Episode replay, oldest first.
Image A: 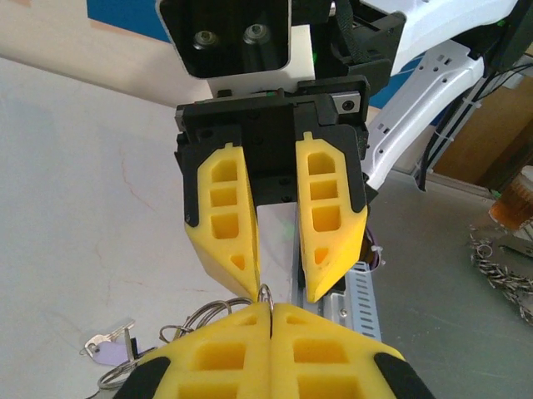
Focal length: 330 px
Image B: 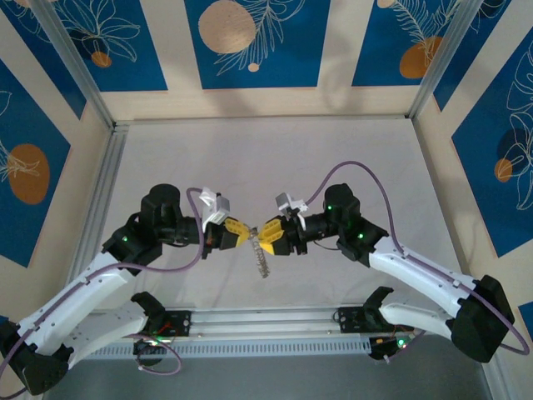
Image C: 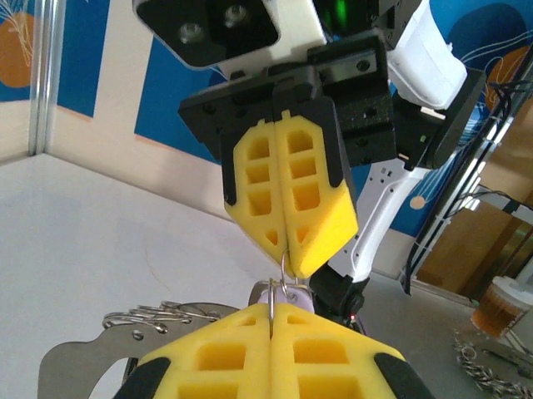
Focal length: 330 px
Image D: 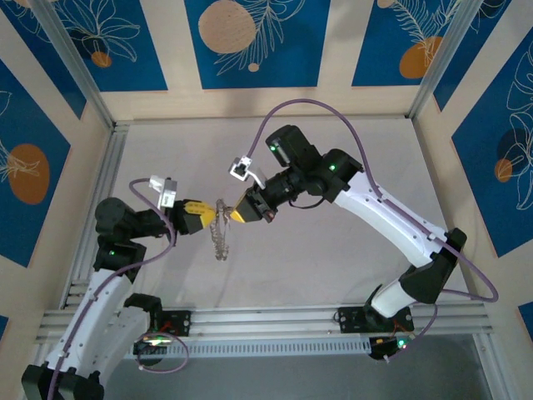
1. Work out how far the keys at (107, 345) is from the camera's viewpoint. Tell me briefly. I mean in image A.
Approximately 34.4cm.
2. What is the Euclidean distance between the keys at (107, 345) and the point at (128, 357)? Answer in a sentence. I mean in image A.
That's roughly 3.7cm.
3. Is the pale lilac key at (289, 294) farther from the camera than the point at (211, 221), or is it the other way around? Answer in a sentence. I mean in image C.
The point at (211, 221) sits farther back.
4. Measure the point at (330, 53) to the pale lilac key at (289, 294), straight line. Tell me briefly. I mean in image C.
Looks like 10.8cm.
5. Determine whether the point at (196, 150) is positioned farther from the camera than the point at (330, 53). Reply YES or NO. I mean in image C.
YES
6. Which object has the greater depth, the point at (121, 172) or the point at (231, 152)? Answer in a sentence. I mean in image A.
It would be the point at (121, 172).
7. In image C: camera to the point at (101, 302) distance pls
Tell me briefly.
Maybe 49.0cm.
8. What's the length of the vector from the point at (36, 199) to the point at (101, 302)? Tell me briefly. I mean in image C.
Just about 31.8cm.
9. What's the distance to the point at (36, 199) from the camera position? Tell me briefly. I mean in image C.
Roughly 65.9cm.
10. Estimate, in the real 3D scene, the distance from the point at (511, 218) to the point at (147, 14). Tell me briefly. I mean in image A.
Around 87.0cm, point to point.
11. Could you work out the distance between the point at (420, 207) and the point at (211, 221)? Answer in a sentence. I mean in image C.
It comes to 51.8cm.
